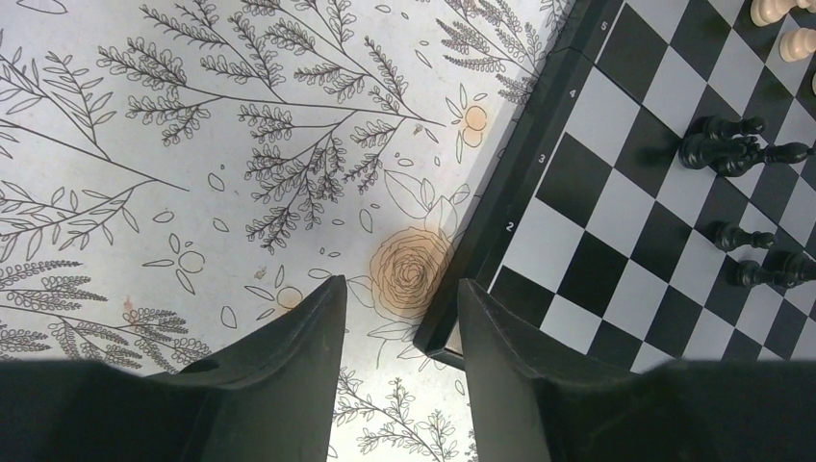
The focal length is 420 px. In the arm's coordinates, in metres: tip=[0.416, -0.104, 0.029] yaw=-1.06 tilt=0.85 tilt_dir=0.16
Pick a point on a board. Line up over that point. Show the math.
Board: at (587, 249)
Spot straight below the gripper: (383, 275)
Error right in the picture ≈ 0.090 m
Error up in the picture ≈ 0.010 m
Picture right, in the arm's axes = (cos(yaw), sin(yaw)) = (cos(-1.06), sin(-1.06)) = (0.489, -0.872)
Picture up, in the arm's axes = (-sin(yaw), cos(yaw)) = (0.872, 0.489)
Move = error right × picture right + error up × picture up = 0.090 × (0.489, -0.872) + 0.010 × (0.872, 0.489) = (0.053, -0.074) m
Goal = tip + move = (0.416, -0.104) + (0.053, -0.074) = (0.469, -0.178) m
Distance to move = √(0.053² + (-0.074)²) = 0.091 m
Lined up before the move (within 0.02 m)? 0.091 ≥ 0.02, so no
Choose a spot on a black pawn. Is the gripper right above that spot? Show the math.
Black pawn: at (732, 238)
Spot straight below the gripper: (383, 275)
Error right in the picture ≈ 0.180 m
Error up in the picture ≈ 0.013 m
Picture right, in the arm's axes = (cos(yaw), sin(yaw)) = (cos(-1.06), sin(-1.06)) = (0.489, -0.872)
Picture up, in the arm's axes = (-sin(yaw), cos(yaw)) = (0.872, 0.489)
Move = error right × picture right + error up × picture up = 0.180 × (0.489, -0.872) + 0.013 × (0.872, 0.489) = (0.099, -0.151) m
Goal = tip + move = (0.416, -0.104) + (0.099, -0.151) = (0.515, -0.255) m
Distance to move = √(0.099² + (-0.151)²) = 0.181 m
Lined up (within 0.02 m)? 0.181 ≥ 0.02, so no
